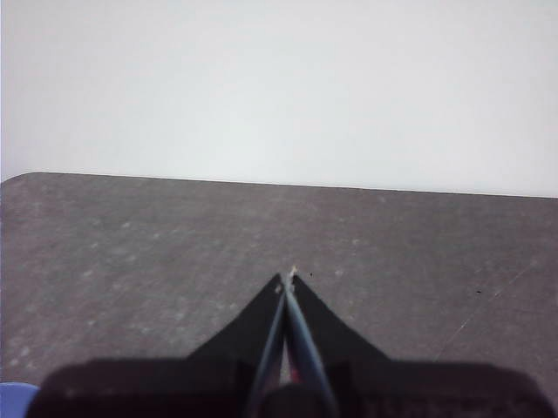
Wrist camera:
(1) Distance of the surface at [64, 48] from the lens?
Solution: Around 80.7 centimetres.
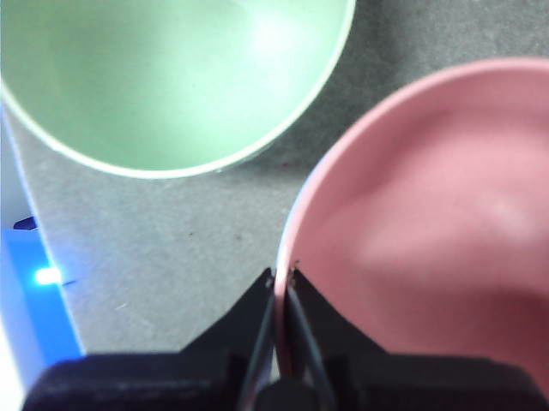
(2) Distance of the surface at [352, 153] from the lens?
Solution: Around 12.3 centimetres.
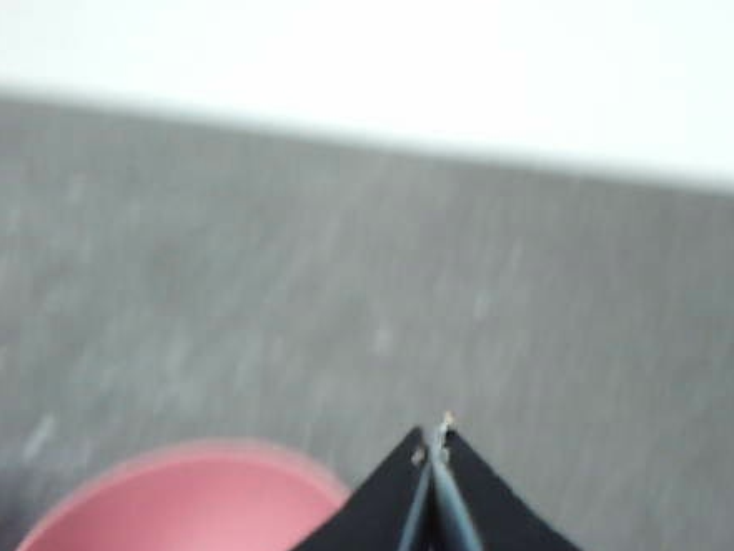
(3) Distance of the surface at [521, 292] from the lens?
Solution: Around 59.7 centimetres.
